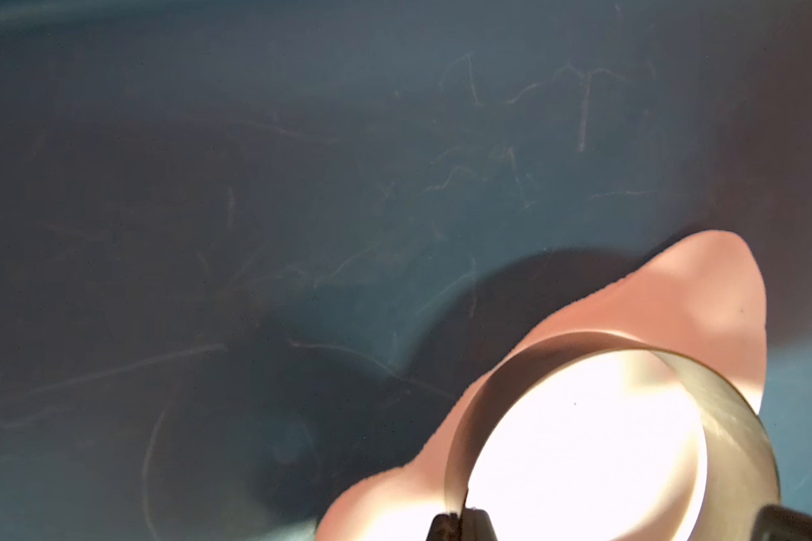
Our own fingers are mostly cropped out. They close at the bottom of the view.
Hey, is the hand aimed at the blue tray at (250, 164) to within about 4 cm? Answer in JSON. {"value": false}
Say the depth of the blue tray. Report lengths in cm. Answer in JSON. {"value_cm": 10.2}
